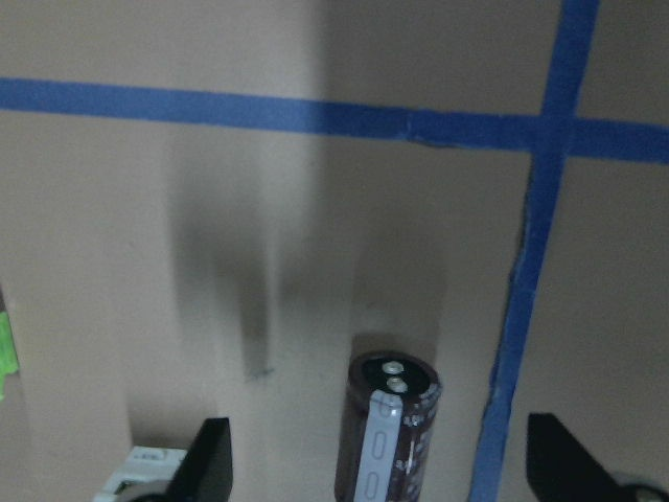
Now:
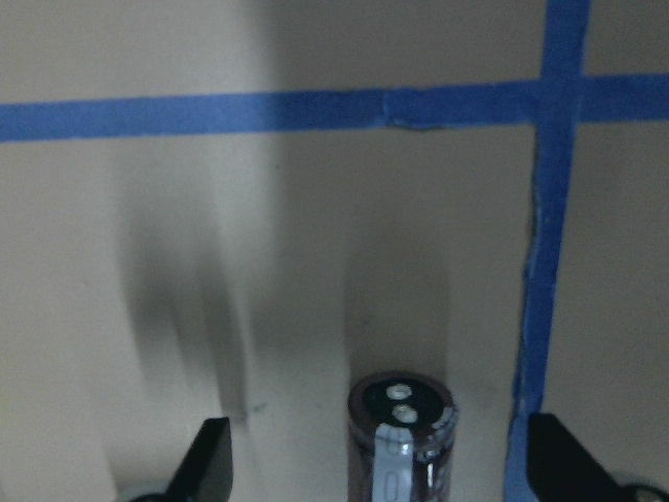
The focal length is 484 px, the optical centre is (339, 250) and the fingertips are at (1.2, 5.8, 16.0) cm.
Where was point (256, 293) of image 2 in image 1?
[282, 269]
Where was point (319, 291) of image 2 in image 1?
[335, 274]
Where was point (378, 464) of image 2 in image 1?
[370, 423]
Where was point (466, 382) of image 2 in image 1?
[451, 366]
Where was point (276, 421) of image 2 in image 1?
[282, 386]
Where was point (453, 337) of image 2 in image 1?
[443, 326]
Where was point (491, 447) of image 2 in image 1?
[466, 427]
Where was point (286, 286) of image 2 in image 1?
[308, 266]
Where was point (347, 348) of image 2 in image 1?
[351, 328]
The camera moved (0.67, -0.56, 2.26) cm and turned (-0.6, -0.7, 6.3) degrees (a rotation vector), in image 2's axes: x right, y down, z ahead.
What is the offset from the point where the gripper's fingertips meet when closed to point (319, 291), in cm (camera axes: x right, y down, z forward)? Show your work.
Same point in image 1: (335, 274)
Lens distortion: small
With the camera's turn undone = (335, 274) rotated by (0.6, 0.7, -6.3) degrees = (343, 269)
Parallax in x = 343 − 319 = 24 px
Pixels from centre = 343 − 339 = 4 px
Depth = (focal length × move right − pixels from centre × move ahead) ÷ parallax = (484 × 0.67 − 4 × 2.26) ÷ 24 = (324.28 − 9.04) ÷ 24 = 315.24 ÷ 24 = 13.1 cm
Right of the camera = (x − centre x) × depth ÷ focal length = (319 − 339) × 13.1 ÷ 484 = -0.5 cm
Down from the camera = (y − centre y) × depth ÷ focal length = (291 − 250) × 13.1 ÷ 484 = 1.1 cm
From the fingertips = (right, down, depth) − fingertips = (-0.5, 1.1, 13.1) − (1.2, 5.8, 16.0) = (-1.7, -4.7, -2.9) cm
Between the fingers? no
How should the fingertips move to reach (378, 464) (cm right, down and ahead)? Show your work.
Same point in image 1: (370, 423)
Lens distortion: small
With the camera's turn undone = (370, 423) rotated by (0.6, 0.7, -6.3) degrees = (394, 413)
Parallax in y = 413 − 464 = -51 px
Pixels from centre = 413 − 250 = 163 px
Depth = (focal length × move down − pixels from centre × move ahead) ÷ parallax = (484 × (-0.56) − 163 × 2.26) ÷ (-51) = (-271.04 − 368.38) ÷ (-51) = -639.42 ÷ (-51) = 12.5 cm
Right of the camera = (x − centre x) × depth ÷ focal length = (378 − 339) × 12.5 ÷ 484 = 1.0 cm
Down from the camera = (y − centre y) × depth ÷ focal length = (464 − 250) × 12.5 ÷ 484 = 5.5 cm
From the fingertips = (right, down, depth) − fingertips = (1.0, 5.5, 12.5) − (1.2, 5.8, 16.0) = (-0.2, -0.3, -3.5) cm
Between the fingers? maybe
